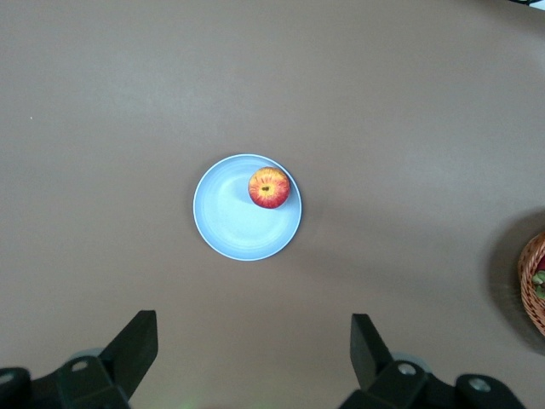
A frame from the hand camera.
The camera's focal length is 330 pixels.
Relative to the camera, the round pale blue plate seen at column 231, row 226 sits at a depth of 25.0 inches.
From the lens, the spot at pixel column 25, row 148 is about 24.0 inches away.
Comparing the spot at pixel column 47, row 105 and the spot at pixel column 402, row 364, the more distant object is the spot at pixel column 47, row 105.
